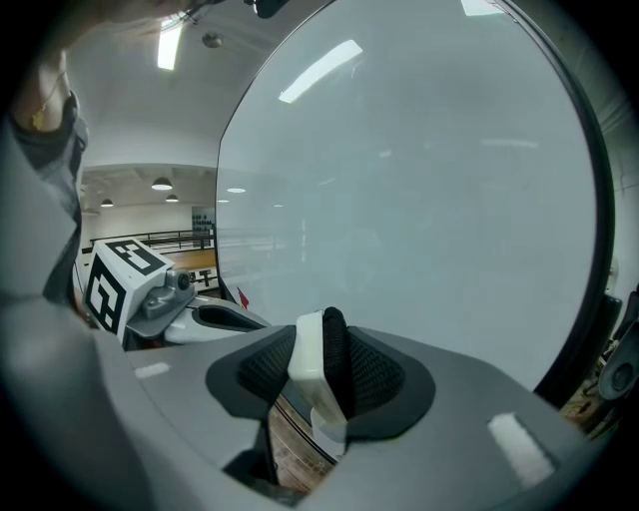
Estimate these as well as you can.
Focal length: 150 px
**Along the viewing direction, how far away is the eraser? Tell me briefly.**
From the lens, the eraser is about 3.2 inches away.

